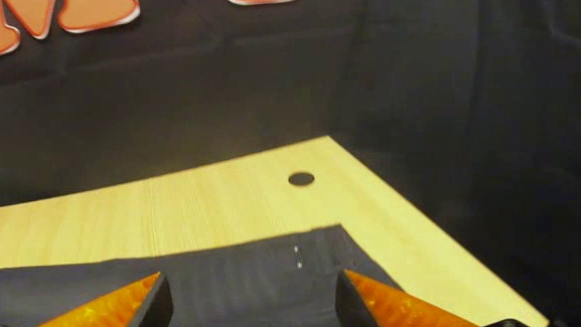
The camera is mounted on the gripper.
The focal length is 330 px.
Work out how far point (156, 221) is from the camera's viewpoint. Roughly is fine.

That's 56 centimeters.

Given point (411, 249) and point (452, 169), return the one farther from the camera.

Point (452, 169) is further.

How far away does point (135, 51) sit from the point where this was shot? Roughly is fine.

Roughly 45 centimeters from the viewpoint.

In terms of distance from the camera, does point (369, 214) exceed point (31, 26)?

yes

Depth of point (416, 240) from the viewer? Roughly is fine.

Depth: 51 centimeters.

